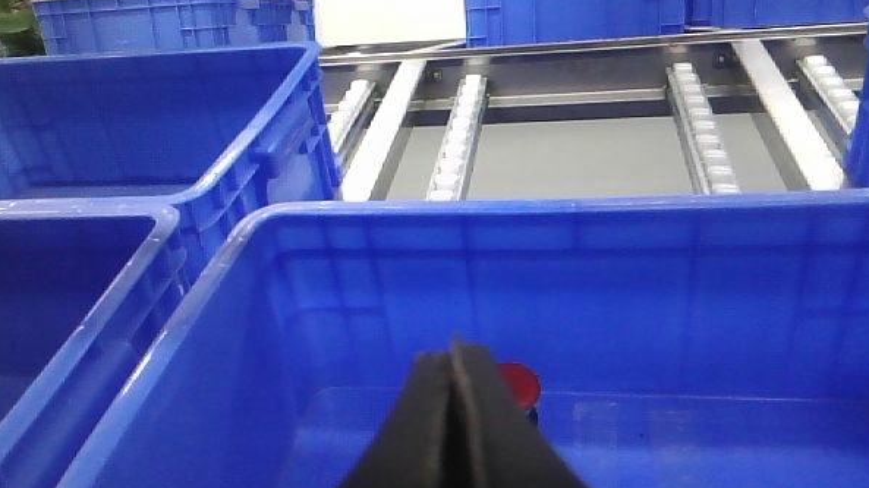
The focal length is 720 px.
I need to move sideways to line up with the blue crate at <717, 343>, and the move is 17.8 centimeters right.
